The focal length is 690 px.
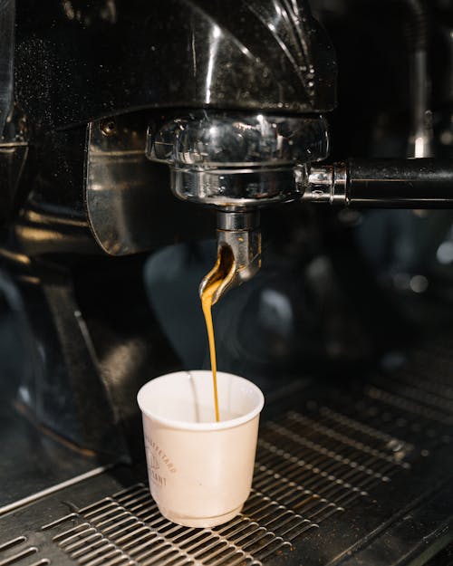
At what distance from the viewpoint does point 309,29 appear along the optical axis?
436 mm

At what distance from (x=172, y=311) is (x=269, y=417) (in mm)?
166

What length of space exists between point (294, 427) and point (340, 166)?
289 mm

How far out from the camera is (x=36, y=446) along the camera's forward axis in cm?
64

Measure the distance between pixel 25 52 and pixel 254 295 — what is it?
1.22ft

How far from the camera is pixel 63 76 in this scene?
0.49 m

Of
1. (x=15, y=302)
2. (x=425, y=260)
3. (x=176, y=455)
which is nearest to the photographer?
(x=176, y=455)

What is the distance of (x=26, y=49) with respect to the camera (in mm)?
516

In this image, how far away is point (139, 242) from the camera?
0.54 m

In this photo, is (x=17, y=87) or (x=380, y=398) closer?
(x=17, y=87)

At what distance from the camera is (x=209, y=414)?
0.56 meters

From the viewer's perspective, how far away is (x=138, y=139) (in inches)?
20.4

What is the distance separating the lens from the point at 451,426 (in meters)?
0.68

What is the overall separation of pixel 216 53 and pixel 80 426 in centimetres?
36

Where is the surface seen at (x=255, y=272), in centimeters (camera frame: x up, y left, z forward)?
(1, -2, 51)

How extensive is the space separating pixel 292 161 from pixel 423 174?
0.10 m

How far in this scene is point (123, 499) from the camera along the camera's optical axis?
551 mm

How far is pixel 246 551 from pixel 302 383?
0.30m

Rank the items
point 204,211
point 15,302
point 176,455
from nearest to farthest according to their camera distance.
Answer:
1. point 176,455
2. point 204,211
3. point 15,302

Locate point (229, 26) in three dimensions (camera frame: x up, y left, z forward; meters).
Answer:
(0.15, 0.00, 0.42)

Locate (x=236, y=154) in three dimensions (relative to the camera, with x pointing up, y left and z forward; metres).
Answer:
(0.08, -0.01, 0.43)

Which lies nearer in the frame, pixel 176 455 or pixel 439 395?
pixel 176 455
